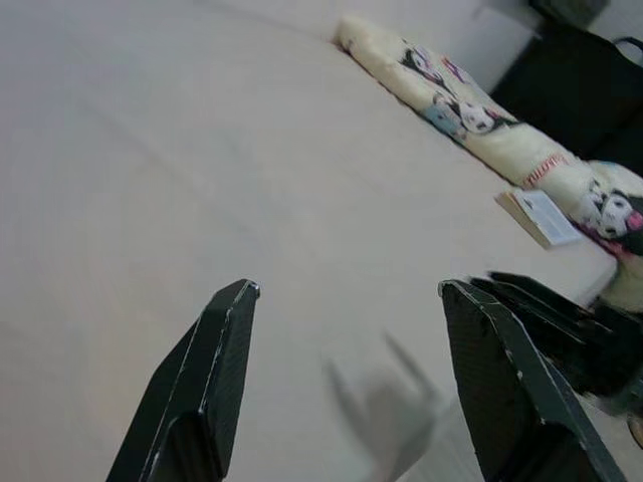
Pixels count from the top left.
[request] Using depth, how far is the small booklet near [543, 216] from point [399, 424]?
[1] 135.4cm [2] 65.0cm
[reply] 2
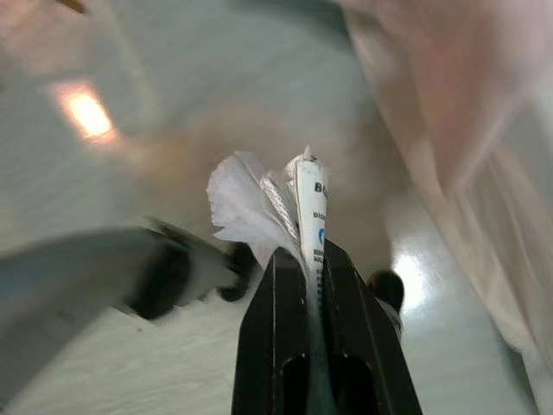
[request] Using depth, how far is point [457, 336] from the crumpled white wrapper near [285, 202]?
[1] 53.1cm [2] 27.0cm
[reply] 1
